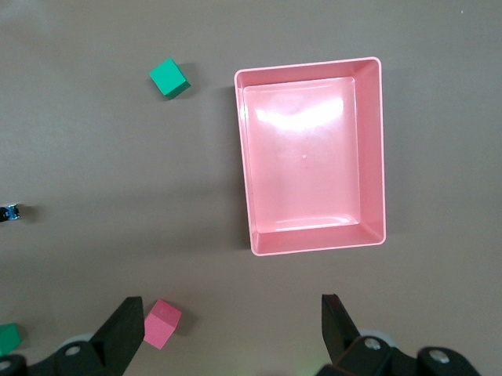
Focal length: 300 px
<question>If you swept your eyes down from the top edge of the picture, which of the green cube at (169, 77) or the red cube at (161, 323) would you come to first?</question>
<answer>The green cube</answer>
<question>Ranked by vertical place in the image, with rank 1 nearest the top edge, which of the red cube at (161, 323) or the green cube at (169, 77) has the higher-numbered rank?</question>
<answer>The red cube</answer>
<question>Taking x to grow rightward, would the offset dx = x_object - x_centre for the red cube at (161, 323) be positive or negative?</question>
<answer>Negative</answer>
